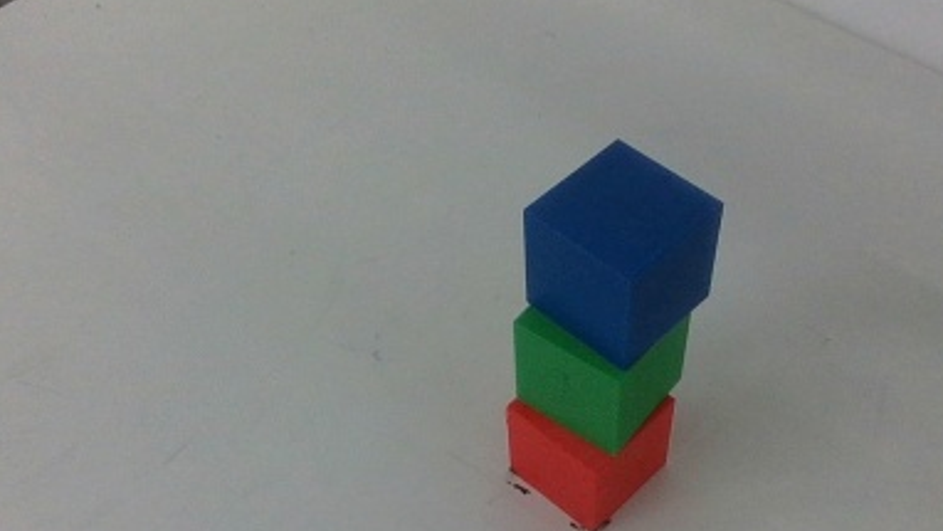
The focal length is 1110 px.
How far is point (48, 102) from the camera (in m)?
0.64
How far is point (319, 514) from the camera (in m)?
0.48
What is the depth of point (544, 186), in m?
0.59
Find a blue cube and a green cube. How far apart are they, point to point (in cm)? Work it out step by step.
Blue cube: at (623, 223), depth ≈ 37.0 cm
Green cube: at (596, 396), depth ≈ 41.2 cm
Difference in the image plane ≈ 5.9 cm
Depth difference = 41.2 - 37.0 = 4.2 cm
Distance = √(difference in the image plane² + depth difference²) = √(5.9² + 4.2²) = 7.2 cm
